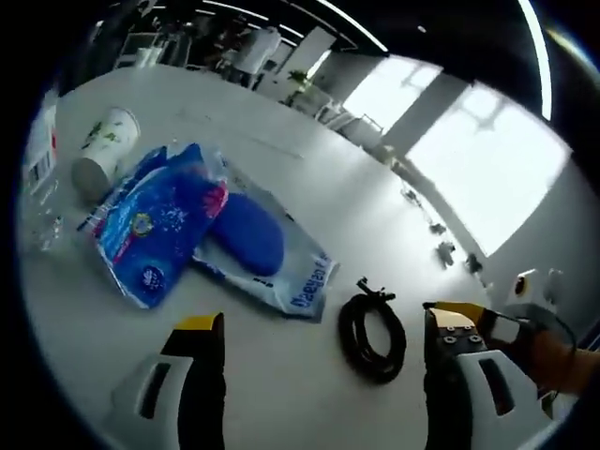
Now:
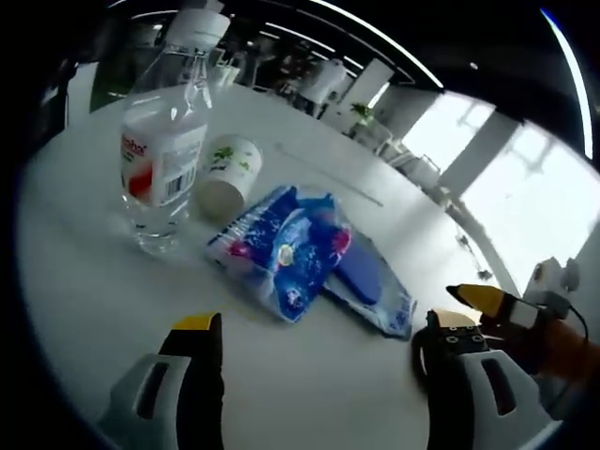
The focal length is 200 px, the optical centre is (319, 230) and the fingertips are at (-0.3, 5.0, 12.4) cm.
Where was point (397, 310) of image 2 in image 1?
[307, 280]
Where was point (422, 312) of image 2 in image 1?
[348, 280]
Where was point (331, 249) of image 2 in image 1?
[202, 210]
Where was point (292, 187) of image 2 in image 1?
[162, 148]
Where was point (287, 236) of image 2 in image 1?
[141, 202]
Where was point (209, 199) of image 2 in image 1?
[84, 181]
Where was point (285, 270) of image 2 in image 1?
[141, 243]
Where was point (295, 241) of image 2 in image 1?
[153, 206]
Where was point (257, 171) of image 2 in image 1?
[131, 140]
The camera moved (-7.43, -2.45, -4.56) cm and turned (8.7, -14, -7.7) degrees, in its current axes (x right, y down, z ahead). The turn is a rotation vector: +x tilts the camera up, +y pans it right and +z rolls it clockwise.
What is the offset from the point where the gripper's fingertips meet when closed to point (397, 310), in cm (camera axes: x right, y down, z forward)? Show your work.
Match in image 1: (307, 280)
Lens distortion: too large to triangulate
Depth ≈ 22.6 cm
Right of the camera ≈ 10.1 cm
Down from the camera ≈ 10.2 cm
From the fingertips = (right, down, depth) - fingertips = (10.1, 10.2, 22.6) - (-0.3, 5.0, 12.4) = (10.4, 5.2, 10.2) cm
Is that point where the fingertips would close? no
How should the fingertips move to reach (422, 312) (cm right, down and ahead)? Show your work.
Match in image 1: (348, 280)
Lens distortion: too large to triangulate
Depth ≈ 27.5 cm
Right of the camera ≈ 16.9 cm
Down from the camera ≈ 13.4 cm
From the fingertips = (right, down, depth) - fingertips = (16.9, 13.4, 27.5) - (-0.3, 5.0, 12.4) = (17.2, 8.4, 15.1) cm
Is that point where the fingertips would close? no
